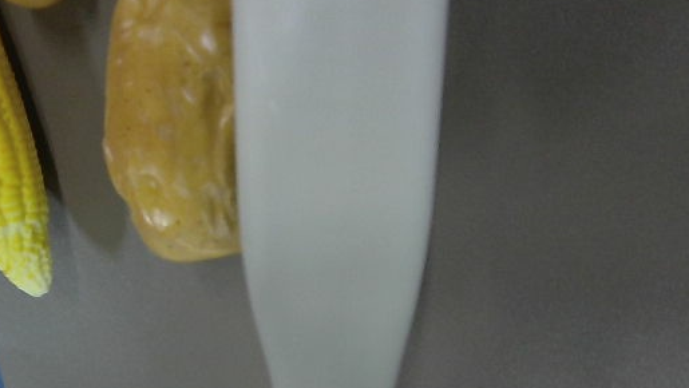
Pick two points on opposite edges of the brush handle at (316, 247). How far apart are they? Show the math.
Actual span ≈ 3.2 cm
Edge pixels: (244, 247), (426, 247)
Span in pixels = 426 − 244 = 182 px
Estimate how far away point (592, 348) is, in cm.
18.7
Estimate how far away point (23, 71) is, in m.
0.26
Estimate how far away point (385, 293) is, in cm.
10.6
